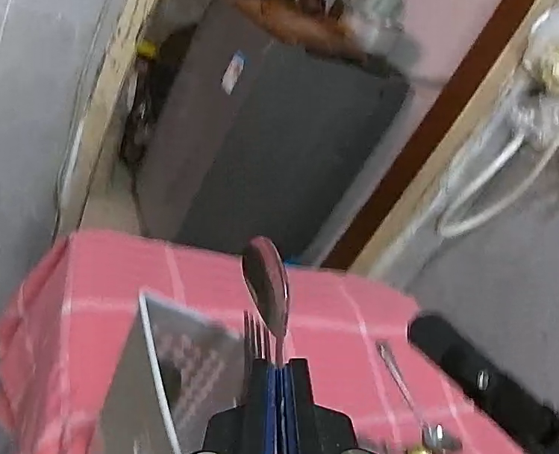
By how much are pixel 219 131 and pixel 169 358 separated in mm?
1041

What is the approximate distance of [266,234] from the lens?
147.3cm

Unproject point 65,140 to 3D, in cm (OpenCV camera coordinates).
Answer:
(-33.7, -14.0, 66.5)

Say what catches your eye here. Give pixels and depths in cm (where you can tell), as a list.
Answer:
- metal spoon (269,285): 13.7 cm
- grey fridge (284,138): 124.3 cm
- white perforated utensil holder (165,377)
- loose spoon (404,392): 46.0 cm
- fork (256,332)
- pink checked table (344,317): 49.4 cm

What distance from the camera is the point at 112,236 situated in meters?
0.45

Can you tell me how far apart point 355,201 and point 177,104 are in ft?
2.16

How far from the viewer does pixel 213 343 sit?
22.2 centimetres

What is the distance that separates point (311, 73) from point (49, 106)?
70.6 cm

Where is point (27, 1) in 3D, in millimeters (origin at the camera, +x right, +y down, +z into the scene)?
(-337, -311, 503)

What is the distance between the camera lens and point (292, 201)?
1417mm

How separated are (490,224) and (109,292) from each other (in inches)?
34.97

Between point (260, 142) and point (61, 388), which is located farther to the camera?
point (260, 142)

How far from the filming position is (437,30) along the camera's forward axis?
128.7 cm

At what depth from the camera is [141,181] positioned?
165.1 centimetres

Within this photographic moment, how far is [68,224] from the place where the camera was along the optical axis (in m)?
0.77

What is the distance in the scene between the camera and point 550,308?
827 mm

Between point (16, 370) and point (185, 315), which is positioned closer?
point (185, 315)

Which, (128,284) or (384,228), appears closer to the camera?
(128,284)
